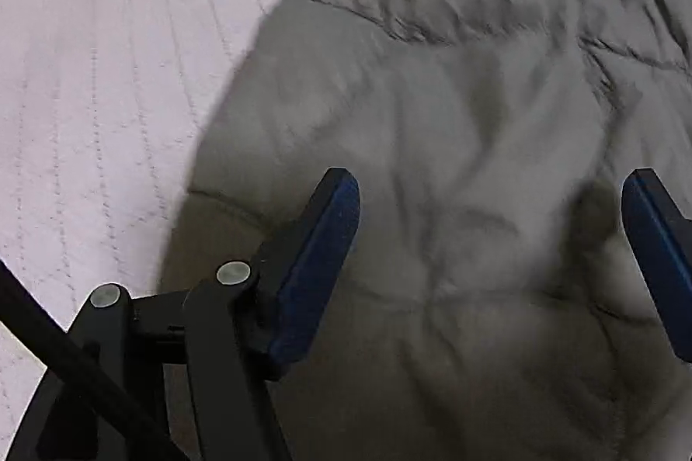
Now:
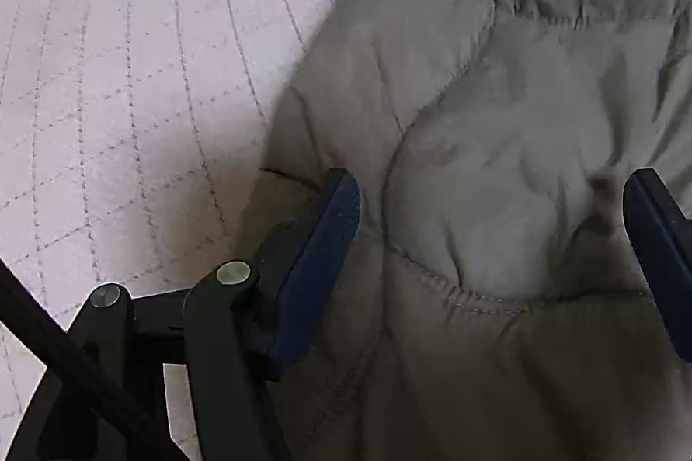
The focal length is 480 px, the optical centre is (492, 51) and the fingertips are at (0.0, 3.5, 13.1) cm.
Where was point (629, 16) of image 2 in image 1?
[504, 31]
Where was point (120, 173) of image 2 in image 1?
[91, 218]
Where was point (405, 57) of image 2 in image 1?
[304, 92]
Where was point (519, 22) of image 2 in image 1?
[408, 47]
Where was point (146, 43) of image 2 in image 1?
[110, 101]
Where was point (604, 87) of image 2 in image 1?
[478, 99]
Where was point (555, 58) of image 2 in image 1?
[434, 77]
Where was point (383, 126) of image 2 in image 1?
[288, 153]
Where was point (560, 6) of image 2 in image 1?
[438, 28]
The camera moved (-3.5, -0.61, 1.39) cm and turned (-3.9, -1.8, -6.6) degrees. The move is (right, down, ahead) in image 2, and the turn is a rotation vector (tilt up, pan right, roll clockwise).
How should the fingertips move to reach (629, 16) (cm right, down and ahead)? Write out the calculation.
Same point in image 1: (504, 31)
Lens distortion: small
With the camera's turn undone = (504, 31) rotated by (3.9, 1.8, 6.6) degrees = (523, 1)
Parallax in x = 523 - 629 = -106 px
Pixels from centre = 523 - 492 = 31 px
Depth = (focal length × move right - pixels from centre × move ahead) / parallax = (480 × (-3.5) - 31 × 1.39) / (-106) = (-1680 - 43.09) / (-106) = -1723.09 / (-106) = 16.3 cm
Right of the camera ≈ 4.8 cm
Down from the camera ≈ -1.2 cm
From the fingertips = (right, down, depth) - fingertips = (4.8, -1.2, 16.3) - (0.0, 3.5, 13.1) = (4.8, -4.7, 3.2) cm
Between the fingers? no
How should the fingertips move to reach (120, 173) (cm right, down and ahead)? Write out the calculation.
Same point in image 1: (91, 218)
Lens distortion: too large to triangulate
Depth by eye ≈ 16.9 cm
Right of the camera ≈ -17.4 cm
Down from the camera ≈ 5.7 cm
From the fingertips = (right, down, depth) - fingertips = (-17.4, 5.7, 16.9) - (0.0, 3.5, 13.1) = (-17.4, 2.2, 3.8) cm
Between the fingers? no
